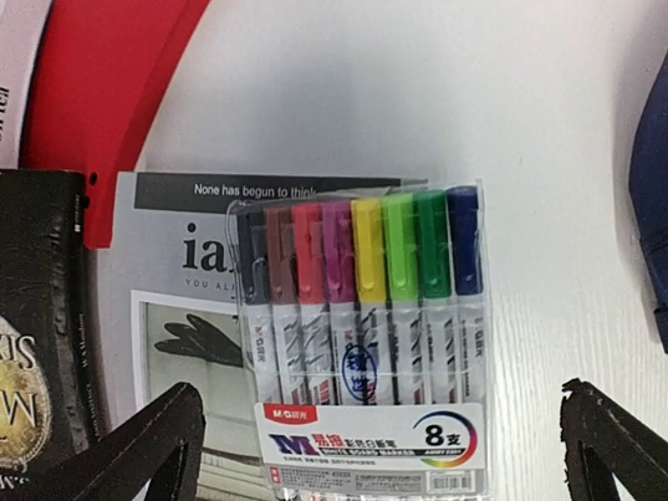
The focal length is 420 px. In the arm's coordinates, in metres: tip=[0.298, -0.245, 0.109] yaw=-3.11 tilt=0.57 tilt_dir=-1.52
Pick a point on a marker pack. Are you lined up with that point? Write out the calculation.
Marker pack: pixel (363, 301)
Going straight down, the gripper lands at: (392, 351)
Offset right in the image ≈ -0.011 m
Offset up in the image ≈ 0.019 m
Image right, in the arm's axes = (cos(yaw), sin(yaw)) = (cos(-3.11), sin(-3.11)) = (-1.000, -0.032)
Image up, in the arm's axes = (-sin(yaw), cos(yaw)) = (0.032, -1.000)
Move = offset right × image right + offset up × image up = -0.011 × (-1.000, -0.032) + 0.019 × (0.032, -1.000) = (0.012, -0.019) m
Goal = tip + move = (0.298, -0.245) + (0.012, -0.019) = (0.310, -0.264) m
Length of the move = √(0.012² + (-0.019)²) = 0.022 m
Lined up (within 0.02 m)? 0.022 ≥ 0.02, so no
